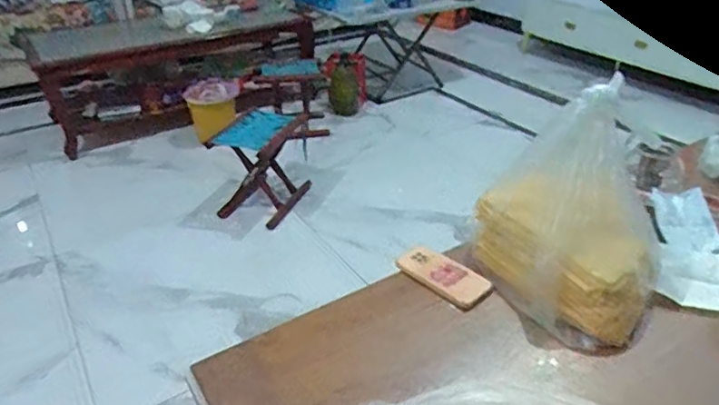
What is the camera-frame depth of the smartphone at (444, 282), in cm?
95.7
